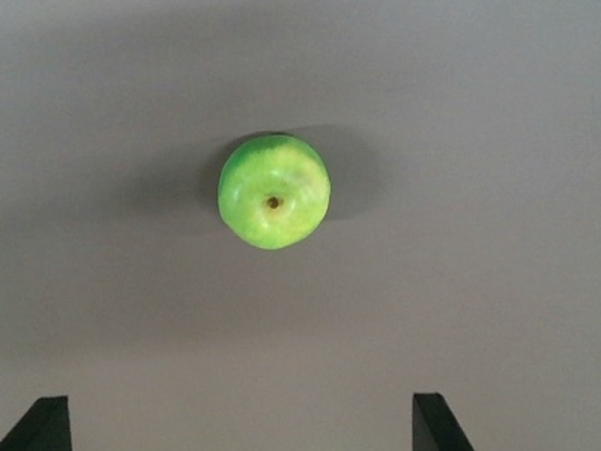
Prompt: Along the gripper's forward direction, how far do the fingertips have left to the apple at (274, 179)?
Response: 9.4 inches

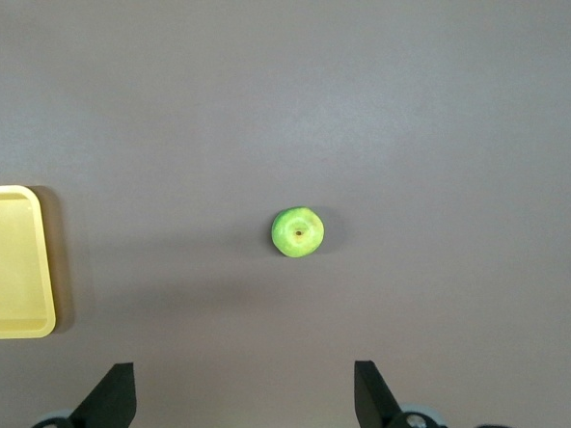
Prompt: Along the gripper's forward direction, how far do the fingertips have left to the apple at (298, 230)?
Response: 15.8 inches

